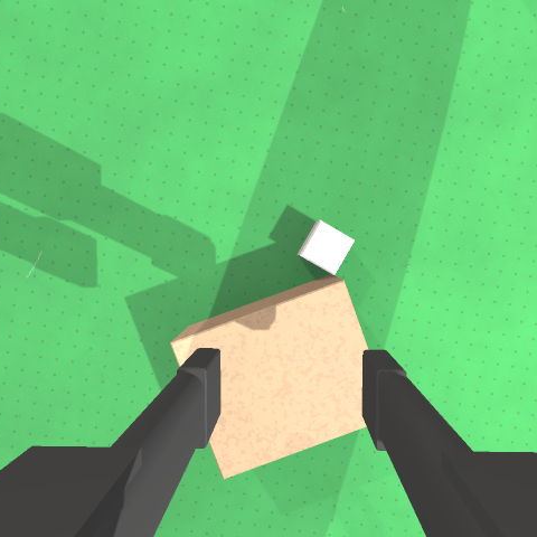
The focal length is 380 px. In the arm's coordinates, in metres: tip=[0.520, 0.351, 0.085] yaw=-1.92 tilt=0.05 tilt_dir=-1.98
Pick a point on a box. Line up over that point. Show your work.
Box: at (283, 373)
Where the gripper would land: (287, 347)
Gap right in the picture ≈ -0.002 m
Gap up in the picture ≈ -0.012 m
Picture right, in the arm's axes = (cos(yaw), sin(yaw)) = (cos(-1.92), sin(-1.92)) = (-0.342, -0.940)
Picture up, in the arm's axes = (-sin(yaw), cos(yaw)) = (0.940, -0.342)
Move = gap right * picture right + gap up * picture up = -0.002 * (-0.342, -0.940) + (-0.012) * (0.940, -0.342) = (-0.011, 0.006) m
New position = tip + move = (0.520, 0.351) + (-0.011, 0.006) = (0.509, 0.357) m
Length of the move = sqrt((-0.011)^2 + 0.006^2) = 0.013 m
Lined up already (within 0.02 m)? 0.013 < 0.02, so yes
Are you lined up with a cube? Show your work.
Cube: at (326, 247)
Where the gripper would land: (287, 347)
Gap right in the picture ≈ 0.023 m
Gap up in the picture ≈ 0.052 m
Picture right, in the arm's axes = (cos(yaw), sin(yaw)) = (cos(-1.92), sin(-1.92)) = (-0.342, -0.940)
Picture up, in the arm's axes = (-sin(yaw), cos(yaw)) = (0.940, -0.342)
Move = gap right * picture right + gap up * picture up = 0.023 * (-0.342, -0.940) + 0.052 * (0.940, -0.342) = (0.041, -0.039) m
New position = tip + move = (0.520, 0.351) + (0.041, -0.039) = (0.561, 0.312) m
Length of the move = sqrt(0.041^2 + (-0.039)^2) = 0.057 m
Lined up (within 0.02 m)? 0.057 >= 0.02, so no
